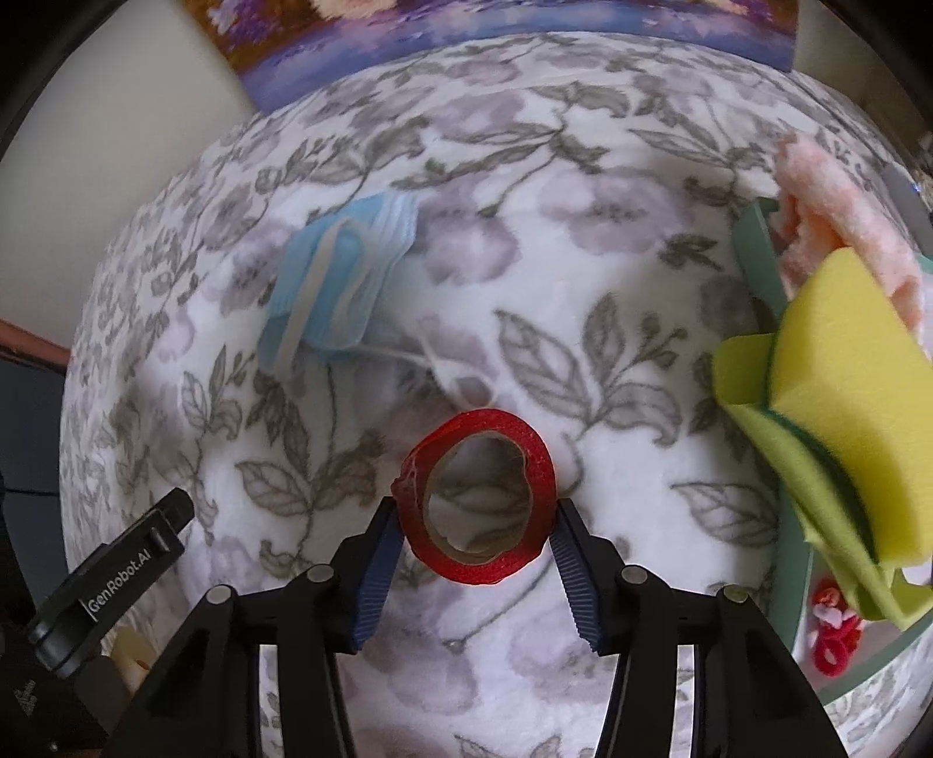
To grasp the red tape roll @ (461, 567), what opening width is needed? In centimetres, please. 5.4 centimetres
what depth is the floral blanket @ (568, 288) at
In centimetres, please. About 14.1 centimetres from the camera.
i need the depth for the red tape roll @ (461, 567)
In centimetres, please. The depth is 11.0 centimetres.
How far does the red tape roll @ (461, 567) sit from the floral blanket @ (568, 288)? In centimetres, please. Approximately 11.6 centimetres.
